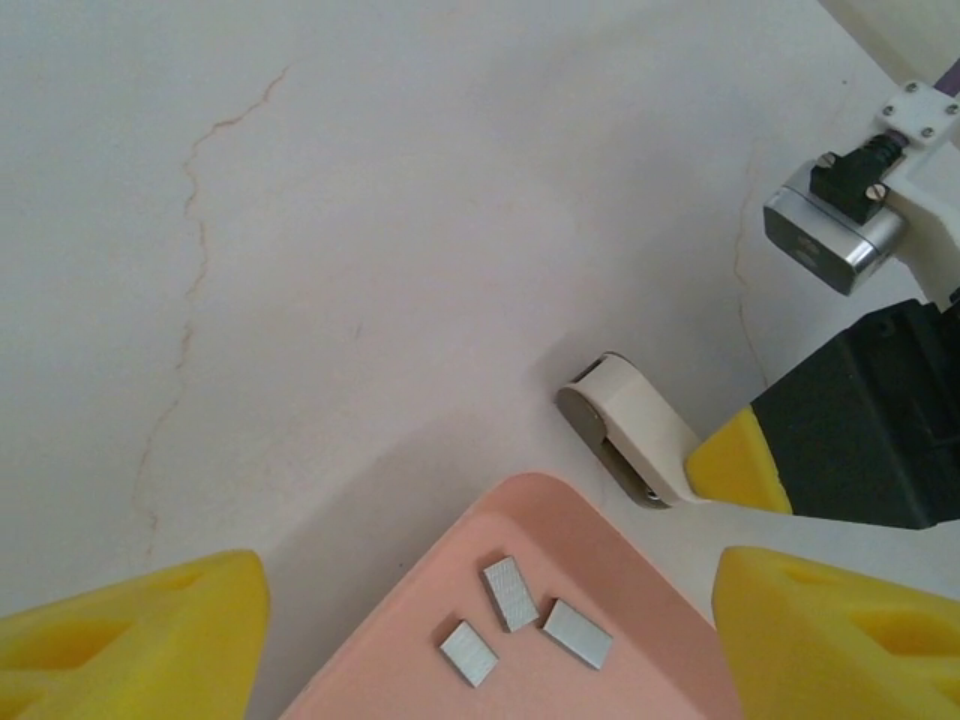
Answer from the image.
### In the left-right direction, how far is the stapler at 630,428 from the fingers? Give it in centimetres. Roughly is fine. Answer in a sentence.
Laterally, the stapler at 630,428 lies away from the gripper tips by 5 centimetres to the right.

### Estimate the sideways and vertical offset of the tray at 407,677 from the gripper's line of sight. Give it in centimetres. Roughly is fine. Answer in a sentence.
Before approaching the tray at 407,677, the arm must first move 3 centimetres to the left and 10 centimetres down.

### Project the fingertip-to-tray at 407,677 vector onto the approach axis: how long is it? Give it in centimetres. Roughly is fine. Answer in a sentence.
In the pointing direction, the distance still to close between the jaws and the tray at 407,677 is 6 centimetres.

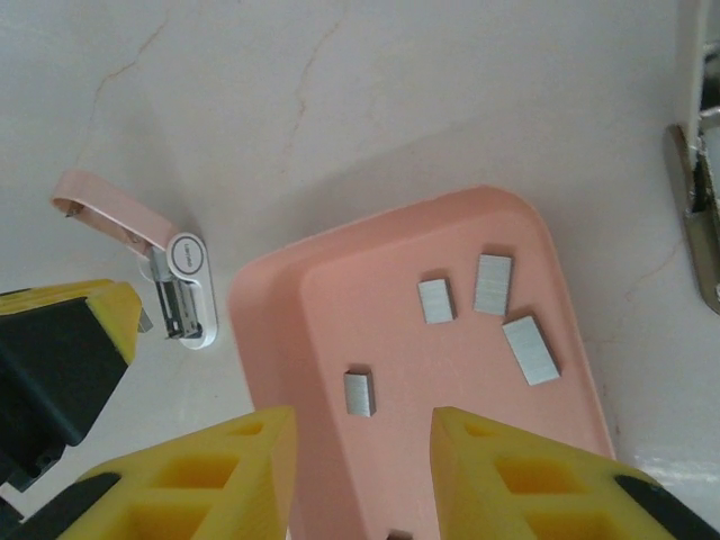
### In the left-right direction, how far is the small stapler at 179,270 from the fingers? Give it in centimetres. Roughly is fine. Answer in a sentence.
Laterally, the small stapler at 179,270 lies away from the gripper tips by 10 centimetres to the left.

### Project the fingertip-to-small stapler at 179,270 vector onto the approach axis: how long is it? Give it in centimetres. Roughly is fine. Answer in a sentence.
In the pointing direction, the distance still to close between the jaws and the small stapler at 179,270 is 14 centimetres.

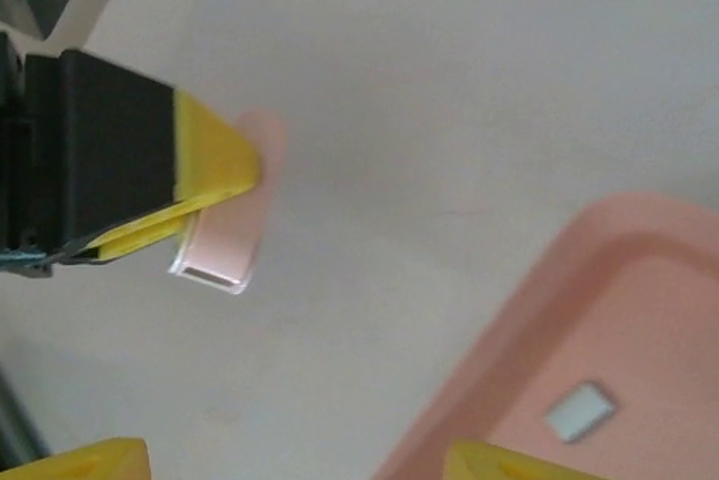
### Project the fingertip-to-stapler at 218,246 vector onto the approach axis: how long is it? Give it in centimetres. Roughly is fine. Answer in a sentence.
In the pointing direction, the distance still to close between the jaws and the stapler at 218,246 is 11 centimetres.

